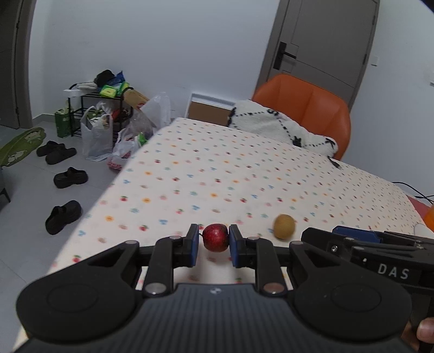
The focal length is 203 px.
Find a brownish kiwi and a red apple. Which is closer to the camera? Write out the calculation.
Brownish kiwi: at (283, 226), depth ≈ 20.0 cm
Red apple: at (215, 237), depth ≈ 13.9 cm
Compare the depths: 13.9 < 20.0
Closer: red apple
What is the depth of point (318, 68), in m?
1.275
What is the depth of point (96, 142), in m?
1.312
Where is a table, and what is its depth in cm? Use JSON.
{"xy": [244, 173], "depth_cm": 29.8}
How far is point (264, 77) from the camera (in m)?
1.386
